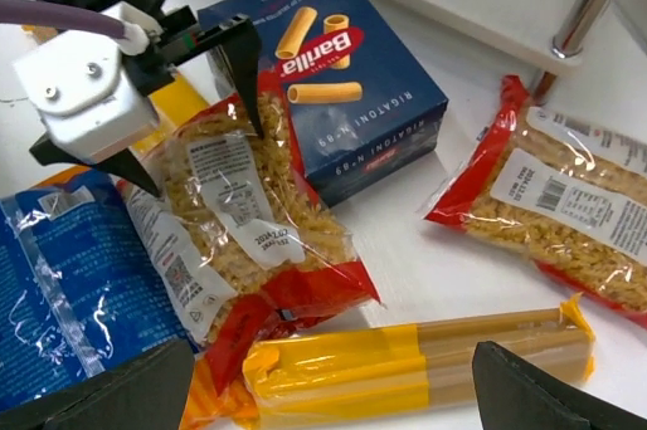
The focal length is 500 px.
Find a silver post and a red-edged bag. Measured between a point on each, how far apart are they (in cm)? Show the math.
Silver post: at (569, 40), depth ≈ 41.6 cm
Red-edged bag: at (603, 206), depth ≈ 40.3 cm
Offset in the image plane ≈ 14.5 cm
Depth offset = 41.6 - 40.3 = 1.3 cm
Distance = √(offset in the image plane² + depth offset²) = √(14.5² + 1.3²) = 14.6 cm
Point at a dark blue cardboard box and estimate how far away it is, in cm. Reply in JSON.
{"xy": [368, 108], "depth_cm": 40.0}
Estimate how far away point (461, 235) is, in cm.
44.9
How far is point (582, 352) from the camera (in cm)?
37.8
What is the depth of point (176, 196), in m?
0.361
